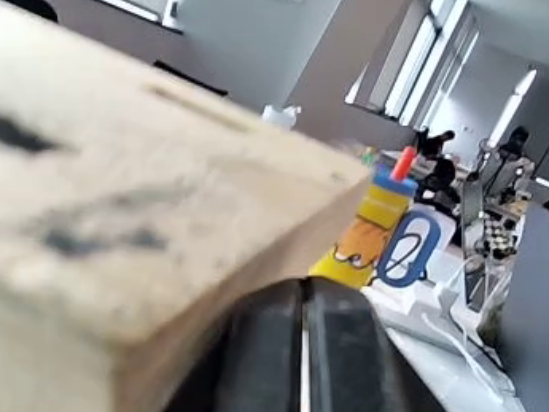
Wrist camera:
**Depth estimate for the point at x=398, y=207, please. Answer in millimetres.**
509 millimetres

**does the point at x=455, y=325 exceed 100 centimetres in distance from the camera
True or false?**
False

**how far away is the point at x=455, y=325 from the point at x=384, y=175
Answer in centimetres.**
27.1 centimetres

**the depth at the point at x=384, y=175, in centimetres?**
50.9 centimetres

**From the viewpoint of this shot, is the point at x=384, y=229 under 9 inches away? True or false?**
False

